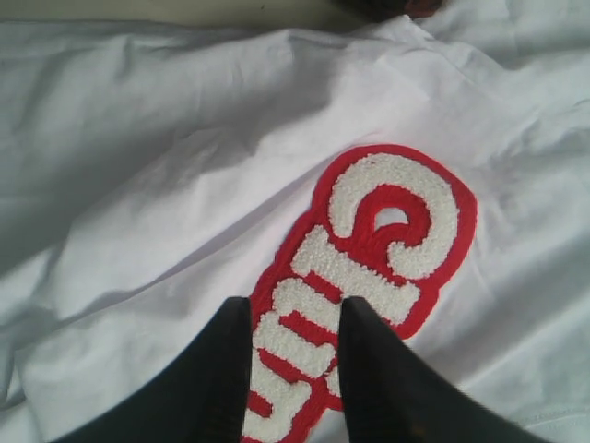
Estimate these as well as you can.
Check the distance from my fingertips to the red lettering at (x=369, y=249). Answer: 14.0 cm
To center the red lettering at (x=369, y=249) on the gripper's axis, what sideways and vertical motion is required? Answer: 4.4 cm right, 4.1 cm down
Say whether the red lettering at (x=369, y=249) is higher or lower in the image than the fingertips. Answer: higher
